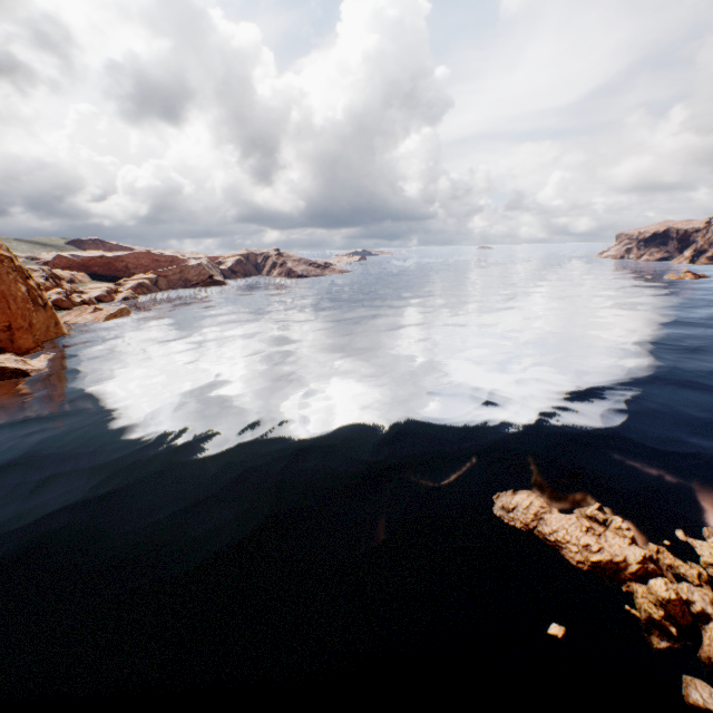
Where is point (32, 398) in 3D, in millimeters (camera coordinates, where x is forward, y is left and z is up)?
(31750, 28823, -3721)

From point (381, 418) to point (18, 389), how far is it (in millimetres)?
35150

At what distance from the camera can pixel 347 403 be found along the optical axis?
28.3 meters

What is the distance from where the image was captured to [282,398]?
29766 millimetres

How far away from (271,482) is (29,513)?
1181 cm

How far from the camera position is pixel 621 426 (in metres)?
23.4

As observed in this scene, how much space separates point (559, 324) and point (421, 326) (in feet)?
62.5

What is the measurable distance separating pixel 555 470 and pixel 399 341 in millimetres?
27360

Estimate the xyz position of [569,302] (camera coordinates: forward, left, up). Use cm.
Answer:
(6519, -3901, 988)

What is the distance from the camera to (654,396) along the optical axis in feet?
90.2

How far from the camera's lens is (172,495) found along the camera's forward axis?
18672 millimetres

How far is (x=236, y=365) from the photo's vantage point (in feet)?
125

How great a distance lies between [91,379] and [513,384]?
133 ft

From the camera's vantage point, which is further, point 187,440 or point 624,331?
point 624,331

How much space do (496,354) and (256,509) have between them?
1182 inches

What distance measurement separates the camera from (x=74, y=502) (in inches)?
722

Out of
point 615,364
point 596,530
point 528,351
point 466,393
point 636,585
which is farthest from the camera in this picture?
point 528,351

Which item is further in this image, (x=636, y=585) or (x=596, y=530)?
(x=596, y=530)

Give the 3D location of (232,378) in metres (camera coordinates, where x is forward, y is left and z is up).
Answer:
(34.75, 12.11, -2.12)

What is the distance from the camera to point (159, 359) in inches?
1638

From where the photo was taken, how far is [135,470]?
20.9 m

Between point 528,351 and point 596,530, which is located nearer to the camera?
point 596,530

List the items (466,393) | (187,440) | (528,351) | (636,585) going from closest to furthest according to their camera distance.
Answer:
1. (636,585)
2. (187,440)
3. (466,393)
4. (528,351)
